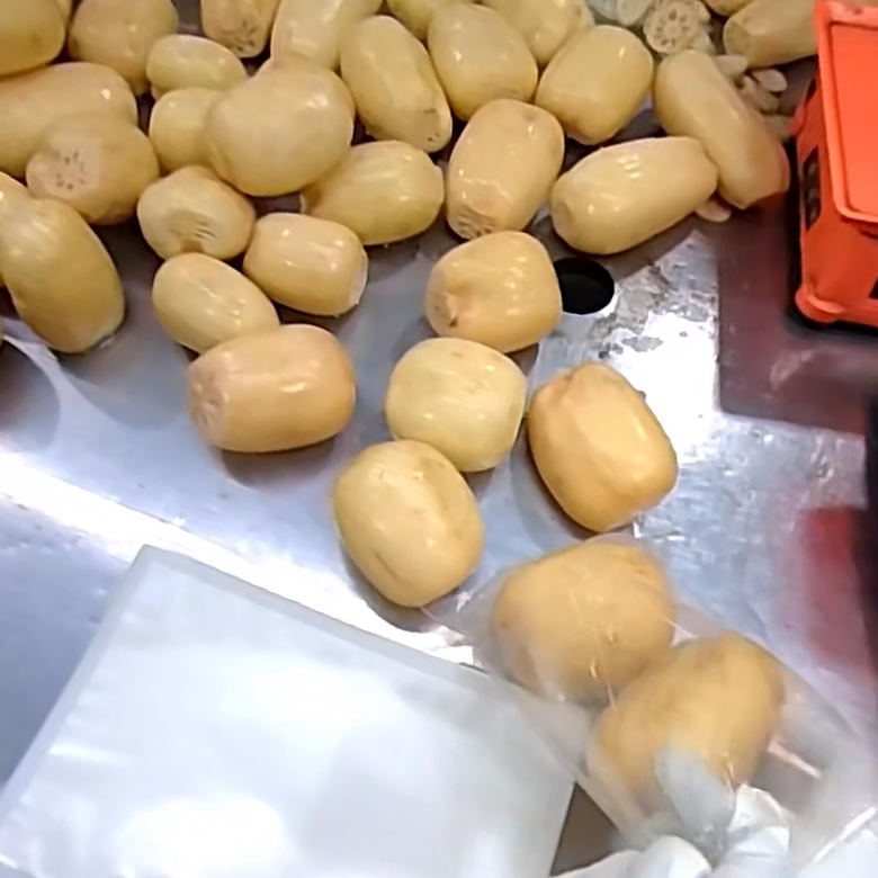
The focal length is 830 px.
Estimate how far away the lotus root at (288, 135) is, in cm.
62.1
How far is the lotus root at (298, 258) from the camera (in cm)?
62.8
